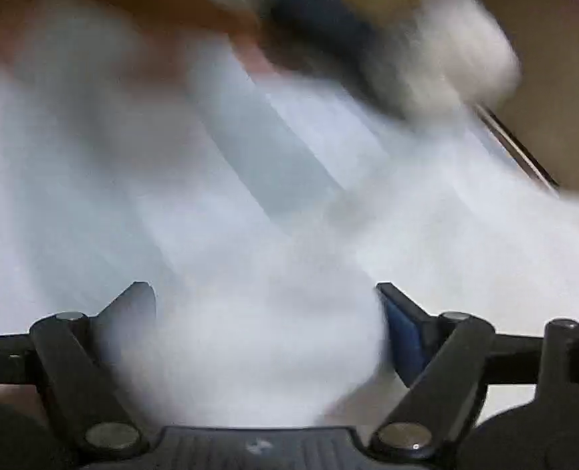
I'd like to know which is nearer the camera: the spot at pixel column 378, row 35 or the spot at pixel column 105, row 430. Answer: The spot at pixel column 105, row 430, I think.
How much distance separates the camera from the spot at pixel column 559, row 38? Answer: Somewhere near 40.4 cm.
If I'm looking through this camera, how far away is the spot at pixel column 432, row 440? Answer: Looks like 6.6 cm.
Tell me the distance from the camera to the spot at pixel column 456, row 11. Answer: The spot at pixel column 456, row 11 sits about 31.9 cm away.
